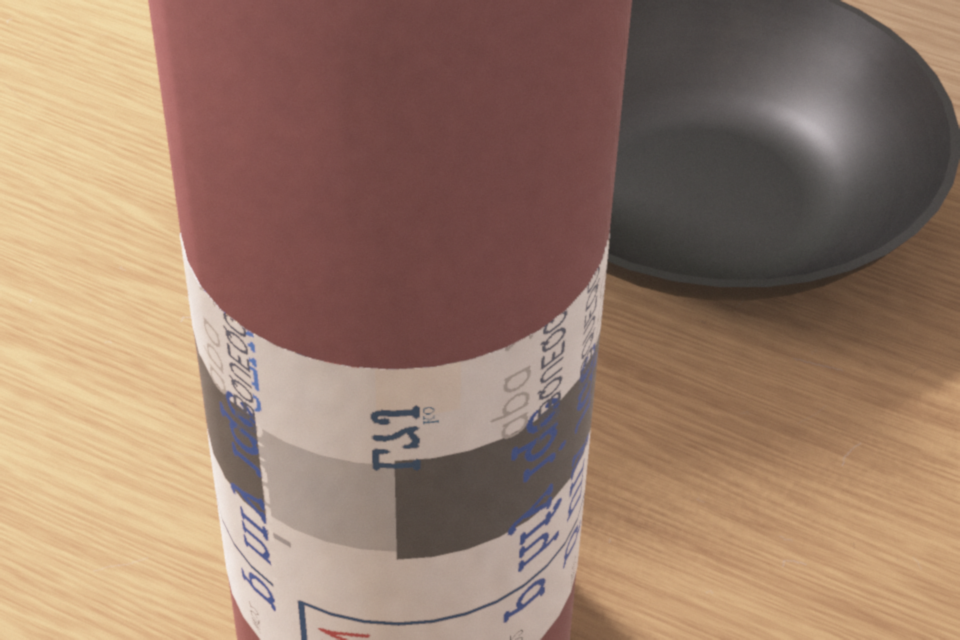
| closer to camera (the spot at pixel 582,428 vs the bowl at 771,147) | spot at pixel 582,428 |
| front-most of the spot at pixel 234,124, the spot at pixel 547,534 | spot at pixel 234,124 |
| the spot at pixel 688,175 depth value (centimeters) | 61 |
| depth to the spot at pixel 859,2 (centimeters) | 206 |
